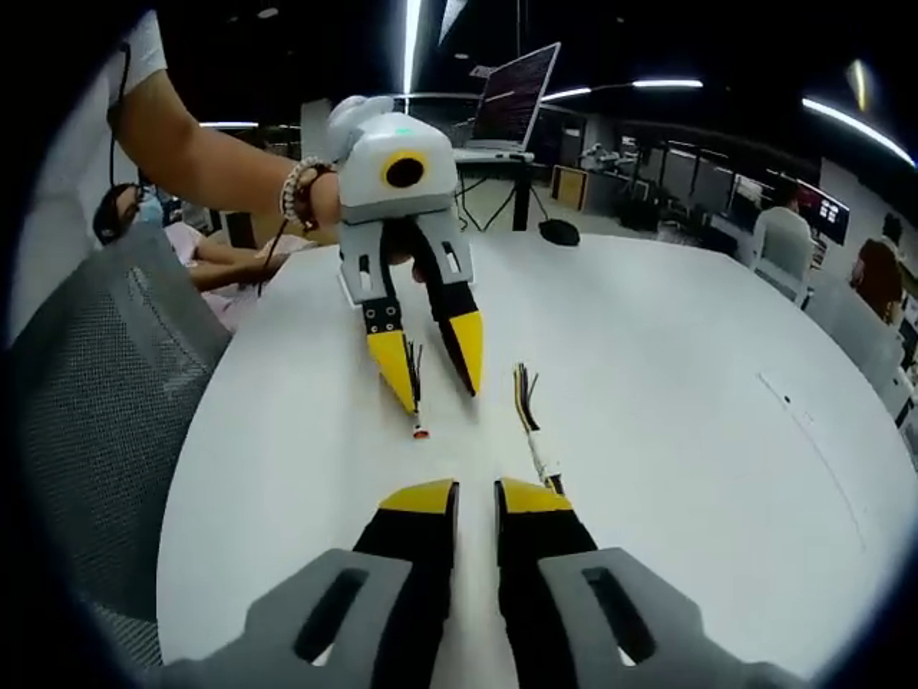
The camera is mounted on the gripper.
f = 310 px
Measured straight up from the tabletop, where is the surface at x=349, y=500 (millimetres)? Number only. 0
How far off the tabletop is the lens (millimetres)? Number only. 159
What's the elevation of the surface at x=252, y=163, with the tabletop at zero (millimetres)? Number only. 173
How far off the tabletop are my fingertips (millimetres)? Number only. 37
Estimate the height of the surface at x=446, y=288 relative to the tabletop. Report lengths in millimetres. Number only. 72
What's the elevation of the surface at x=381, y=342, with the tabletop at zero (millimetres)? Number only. 55
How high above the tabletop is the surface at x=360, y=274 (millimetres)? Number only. 83
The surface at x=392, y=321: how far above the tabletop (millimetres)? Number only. 63
